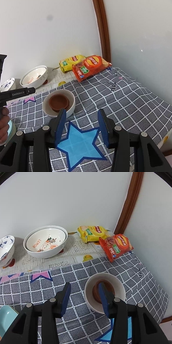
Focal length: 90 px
The range from the camera to the brown saucer at pixel (59, 101) is 13 inches.
The range from the camera to the spot at (151, 104) is 11 inches.
The range from the camera to the spot at (104, 146) is 9 inches.
The range from the camera to the blue star at pixel (80, 143) is 9 inches.
The range from the camera to the spot at (95, 119) is 12 inches.
